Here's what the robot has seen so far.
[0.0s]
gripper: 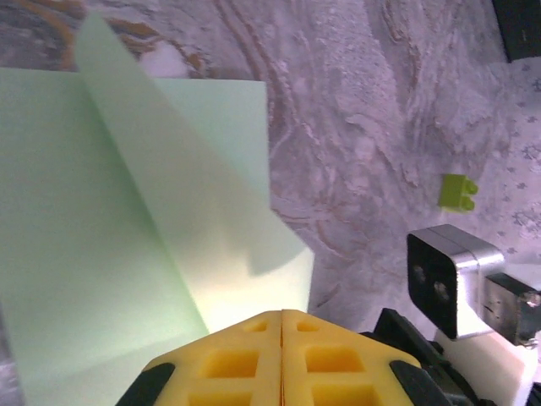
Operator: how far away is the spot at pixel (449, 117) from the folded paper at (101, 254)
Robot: Estimated: 31.4 centimetres.
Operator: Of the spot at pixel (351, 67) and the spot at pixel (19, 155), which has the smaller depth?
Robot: That would be the spot at pixel (19, 155).
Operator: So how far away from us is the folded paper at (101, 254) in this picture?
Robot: I'd estimate 10.2 centimetres.
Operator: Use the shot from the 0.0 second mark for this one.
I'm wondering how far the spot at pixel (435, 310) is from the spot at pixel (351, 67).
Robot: Roughly 13.5 centimetres.
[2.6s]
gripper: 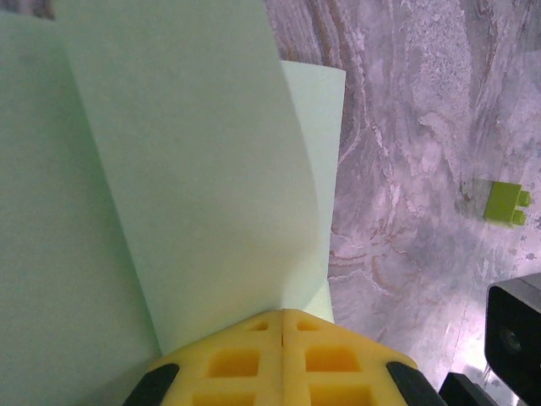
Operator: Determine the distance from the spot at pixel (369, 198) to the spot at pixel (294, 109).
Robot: I get 5.5 centimetres.
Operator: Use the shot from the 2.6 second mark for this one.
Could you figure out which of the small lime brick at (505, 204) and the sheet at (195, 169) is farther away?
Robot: The small lime brick is further away.
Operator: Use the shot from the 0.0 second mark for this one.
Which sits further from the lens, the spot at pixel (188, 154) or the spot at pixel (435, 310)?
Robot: The farther one is the spot at pixel (435, 310).
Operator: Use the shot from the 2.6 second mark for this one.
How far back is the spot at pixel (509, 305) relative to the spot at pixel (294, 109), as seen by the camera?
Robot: It's 4.5 centimetres deeper.
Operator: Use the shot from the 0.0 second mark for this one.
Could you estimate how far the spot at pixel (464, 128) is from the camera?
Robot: Close to 34.6 centimetres.
